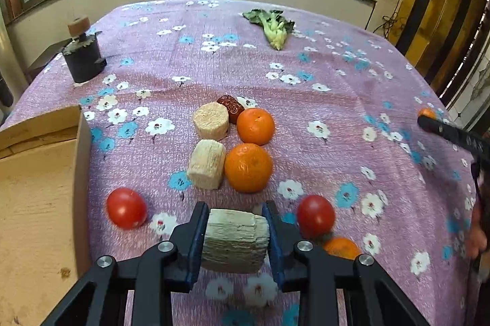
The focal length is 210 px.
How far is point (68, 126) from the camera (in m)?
0.15
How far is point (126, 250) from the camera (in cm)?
12.4
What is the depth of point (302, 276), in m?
0.06
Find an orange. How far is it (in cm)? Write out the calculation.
Location: (247, 164)
Endpoints: (248, 143), (248, 192)
Size in pixels = 192 − 143 = 49 px
True size ≈ 3.6 cm
Depth = focal length × true size / size in pixels = 210 × 3.6 / 49 = 15.4 cm
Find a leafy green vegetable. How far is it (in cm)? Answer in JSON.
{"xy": [277, 28], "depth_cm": 31.4}
